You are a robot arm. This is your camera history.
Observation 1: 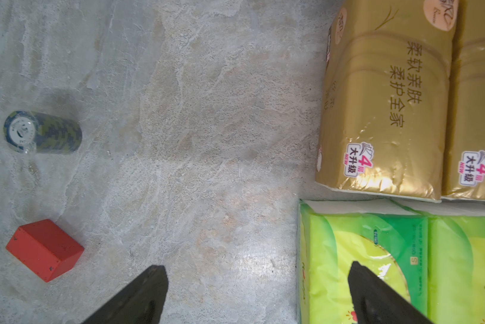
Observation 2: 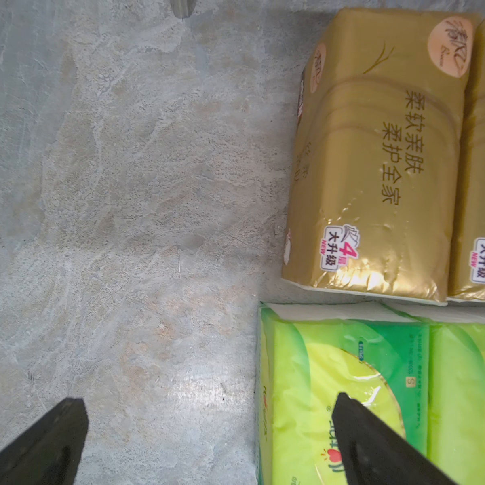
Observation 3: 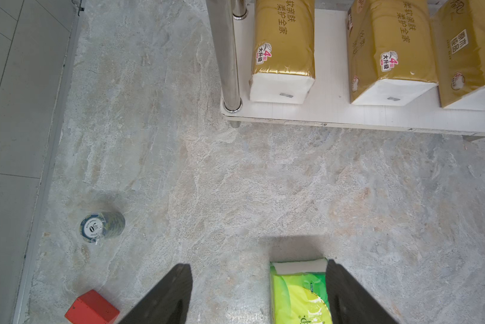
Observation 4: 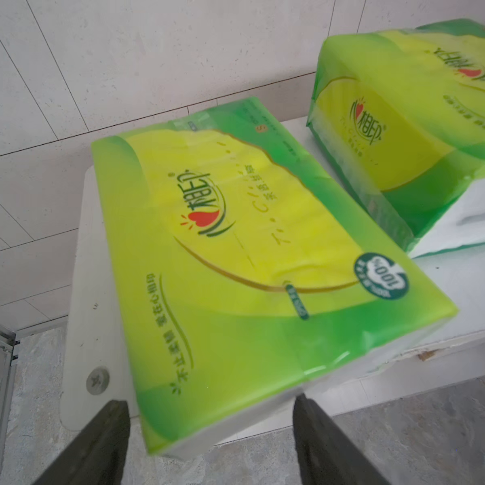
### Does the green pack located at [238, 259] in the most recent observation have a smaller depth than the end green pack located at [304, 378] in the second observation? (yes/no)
yes

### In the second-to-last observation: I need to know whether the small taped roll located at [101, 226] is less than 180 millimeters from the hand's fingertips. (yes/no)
no

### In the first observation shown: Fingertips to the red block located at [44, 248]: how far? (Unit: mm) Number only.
253

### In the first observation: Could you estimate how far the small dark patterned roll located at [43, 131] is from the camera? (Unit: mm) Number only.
194

